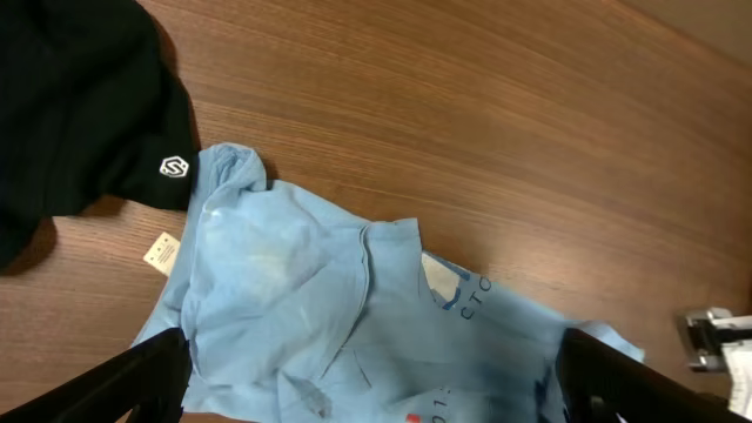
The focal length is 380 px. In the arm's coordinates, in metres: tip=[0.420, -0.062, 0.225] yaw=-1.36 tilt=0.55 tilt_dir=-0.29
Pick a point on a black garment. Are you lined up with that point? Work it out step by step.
Black garment: at (95, 112)
Going straight down, the gripper lands at: (296, 259)
Offset right in the picture ≈ -0.137 m
Offset up in the picture ≈ 0.103 m
Picture right, in the arm's axes = (cos(yaw), sin(yaw)) = (cos(-1.36), sin(-1.36)) = (0.209, -0.978)
Picture up, in the arm's axes = (-sin(yaw), cos(yaw)) = (0.978, 0.209)
Move = offset right * picture right + offset up * picture up = -0.137 * (0.209, -0.978) + 0.103 * (0.978, 0.209) = (0.072, 0.156) m
Goal = tip + move = (0.420, -0.062) + (0.072, 0.156) = (0.492, 0.094) m
Distance to move = sqrt(0.072^2 + 0.156^2) = 0.172 m
Lined up (within 0.02 m)? 0.172 >= 0.02, so no
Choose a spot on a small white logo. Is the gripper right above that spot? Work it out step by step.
Small white logo: at (173, 169)
Going straight down, the gripper lands at: (296, 259)
Offset right in the picture ≈ -0.092 m
Offset up in the picture ≈ 0.069 m
Picture right, in the arm's axes = (cos(yaw), sin(yaw)) = (cos(-1.36), sin(-1.36)) = (0.209, -0.978)
Picture up, in the arm's axes = (-sin(yaw), cos(yaw)) = (0.978, 0.209)
Move = offset right * picture right + offset up * picture up = -0.092 * (0.209, -0.978) + 0.069 * (0.978, 0.209) = (0.048, 0.104) m
Goal = tip + move = (0.420, -0.062) + (0.048, 0.104) = (0.468, 0.042) m
Distance to move = sqrt(0.048^2 + 0.104^2) = 0.115 m
Lined up (within 0.02 m)? 0.115 >= 0.02, so no
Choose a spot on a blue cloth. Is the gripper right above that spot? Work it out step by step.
Blue cloth: at (335, 338)
Going straight down, the gripper lands at: (296, 259)
Offset right in the picture ≈ 0.032 m
Offset up in the picture ≈ -0.067 m
Picture right, in the arm's axes = (cos(yaw), sin(yaw)) = (cos(-1.36), sin(-1.36)) = (0.209, -0.978)
Picture up, in the arm's axes = (-sin(yaw), cos(yaw)) = (0.978, 0.209)
Move = offset right * picture right + offset up * picture up = 0.032 * (0.209, -0.978) + (-0.067) * (0.978, 0.209) = (-0.059, -0.045) m
Goal = tip + move = (0.420, -0.062) + (-0.059, -0.045) = (0.361, -0.107) m
Distance to move = sqrt((-0.059)^2 + (-0.045)^2) = 0.074 m
Lined up (within 0.02 m)? 0.074 >= 0.02, so no
